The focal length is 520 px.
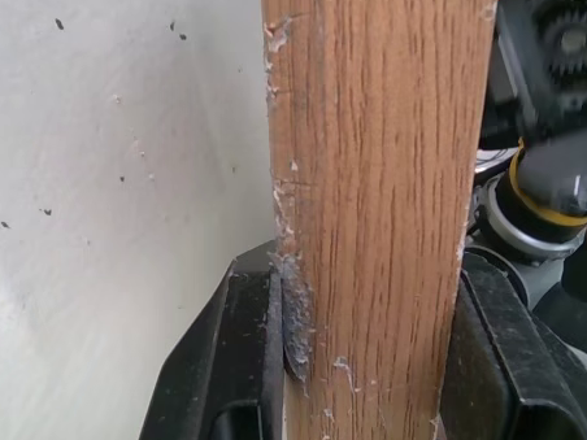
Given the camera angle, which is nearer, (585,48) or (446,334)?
(446,334)

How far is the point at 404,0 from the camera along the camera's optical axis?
0.06m

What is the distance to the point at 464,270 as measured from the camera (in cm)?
8.4

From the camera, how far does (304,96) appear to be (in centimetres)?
6.7

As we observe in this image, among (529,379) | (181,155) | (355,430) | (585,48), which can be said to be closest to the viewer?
(529,379)

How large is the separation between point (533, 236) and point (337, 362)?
0.19m

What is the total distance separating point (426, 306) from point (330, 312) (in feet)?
0.05

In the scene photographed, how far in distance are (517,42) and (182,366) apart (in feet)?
0.36

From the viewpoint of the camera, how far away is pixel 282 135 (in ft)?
0.23

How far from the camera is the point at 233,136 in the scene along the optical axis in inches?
8.72

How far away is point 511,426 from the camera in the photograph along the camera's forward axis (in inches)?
2.34

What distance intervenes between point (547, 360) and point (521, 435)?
0.033 feet

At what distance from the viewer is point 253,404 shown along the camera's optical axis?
6.0 cm

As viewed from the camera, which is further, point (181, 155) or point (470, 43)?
point (181, 155)

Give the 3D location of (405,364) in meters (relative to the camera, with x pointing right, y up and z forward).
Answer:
(0.018, -0.023, 0.079)

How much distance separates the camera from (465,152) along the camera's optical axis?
0.07m

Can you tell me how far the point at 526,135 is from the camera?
0.14m

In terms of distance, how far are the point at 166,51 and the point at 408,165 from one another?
0.14 meters

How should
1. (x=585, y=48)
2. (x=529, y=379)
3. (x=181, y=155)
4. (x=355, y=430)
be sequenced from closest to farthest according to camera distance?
(x=529, y=379) → (x=355, y=430) → (x=585, y=48) → (x=181, y=155)

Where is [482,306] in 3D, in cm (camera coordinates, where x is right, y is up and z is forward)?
(2.8, -1.3, 7.4)

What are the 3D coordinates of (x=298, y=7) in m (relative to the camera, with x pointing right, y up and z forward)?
(0.001, 0.027, 0.064)
